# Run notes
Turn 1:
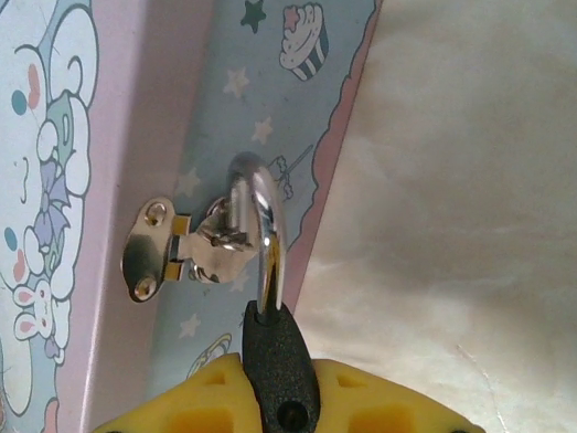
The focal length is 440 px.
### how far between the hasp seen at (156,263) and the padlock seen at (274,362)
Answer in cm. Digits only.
3.1

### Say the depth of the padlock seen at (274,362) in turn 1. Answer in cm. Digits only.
8.0

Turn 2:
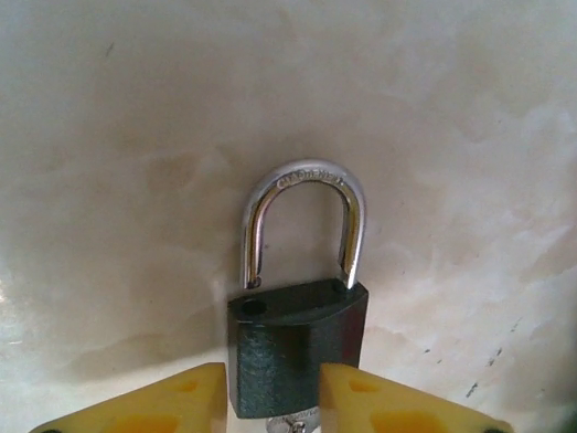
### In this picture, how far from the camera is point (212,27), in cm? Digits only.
7.3

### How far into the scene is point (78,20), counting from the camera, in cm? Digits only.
6.5

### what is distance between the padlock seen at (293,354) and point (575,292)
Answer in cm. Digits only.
10.8

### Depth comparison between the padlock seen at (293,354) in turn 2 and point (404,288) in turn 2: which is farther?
point (404,288) in turn 2

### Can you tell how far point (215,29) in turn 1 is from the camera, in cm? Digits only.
7.6

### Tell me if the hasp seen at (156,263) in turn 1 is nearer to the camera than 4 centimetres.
No.

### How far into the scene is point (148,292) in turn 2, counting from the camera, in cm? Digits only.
8.8

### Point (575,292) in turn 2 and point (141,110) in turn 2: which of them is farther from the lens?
point (575,292) in turn 2

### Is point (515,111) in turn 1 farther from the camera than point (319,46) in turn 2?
Yes.

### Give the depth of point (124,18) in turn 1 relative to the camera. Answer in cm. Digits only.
6.8

